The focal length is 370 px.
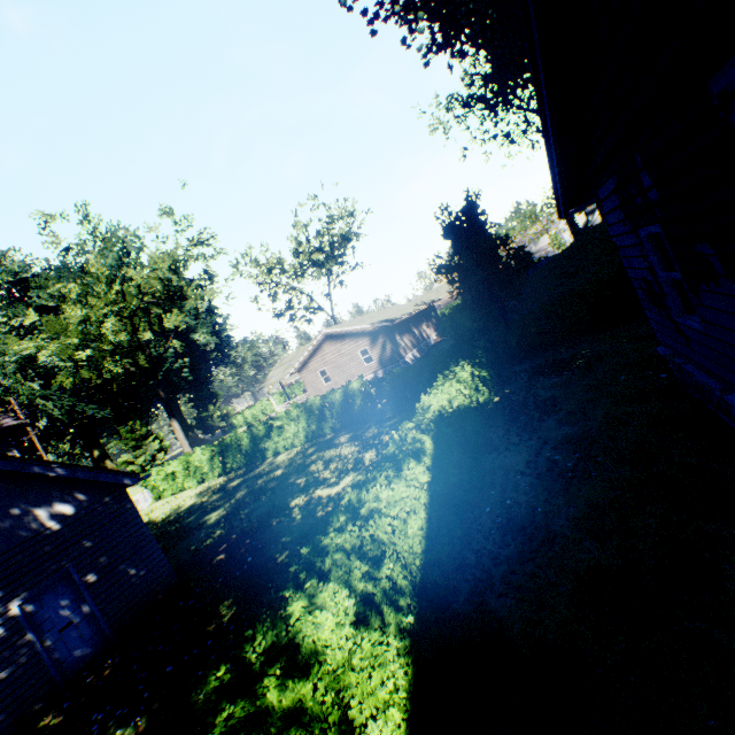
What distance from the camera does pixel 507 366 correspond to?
16.4m

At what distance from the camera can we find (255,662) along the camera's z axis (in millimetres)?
3475

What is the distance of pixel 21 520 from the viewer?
29.3 ft

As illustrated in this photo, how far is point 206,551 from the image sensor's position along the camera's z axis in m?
12.6

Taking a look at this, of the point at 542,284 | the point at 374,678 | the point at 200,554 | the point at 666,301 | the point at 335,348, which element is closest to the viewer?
the point at 374,678

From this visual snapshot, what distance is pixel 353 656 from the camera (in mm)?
3676

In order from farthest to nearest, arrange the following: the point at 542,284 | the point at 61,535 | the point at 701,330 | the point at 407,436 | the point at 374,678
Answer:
the point at 542,284 → the point at 61,535 → the point at 407,436 → the point at 701,330 → the point at 374,678

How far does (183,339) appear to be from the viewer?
73125 mm

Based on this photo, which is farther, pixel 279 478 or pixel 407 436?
pixel 279 478

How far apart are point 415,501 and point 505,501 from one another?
8.06 feet

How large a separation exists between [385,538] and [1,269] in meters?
67.4

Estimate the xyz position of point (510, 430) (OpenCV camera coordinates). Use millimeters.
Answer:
(3897, 1706, 10016)

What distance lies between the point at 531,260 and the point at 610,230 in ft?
39.6

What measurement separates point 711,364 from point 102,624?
14.1m

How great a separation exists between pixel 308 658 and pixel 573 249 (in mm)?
35056

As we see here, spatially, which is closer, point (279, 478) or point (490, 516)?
point (490, 516)

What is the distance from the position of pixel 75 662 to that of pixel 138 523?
10.6 ft

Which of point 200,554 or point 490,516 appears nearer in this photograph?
point 490,516

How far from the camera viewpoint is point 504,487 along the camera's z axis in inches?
295

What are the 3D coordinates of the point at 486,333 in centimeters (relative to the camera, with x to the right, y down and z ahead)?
(542, -154, 1675)

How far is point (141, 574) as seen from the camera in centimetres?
1054

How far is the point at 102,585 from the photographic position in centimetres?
974

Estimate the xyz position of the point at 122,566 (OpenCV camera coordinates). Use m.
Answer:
(-6.83, 5.55, 10.24)
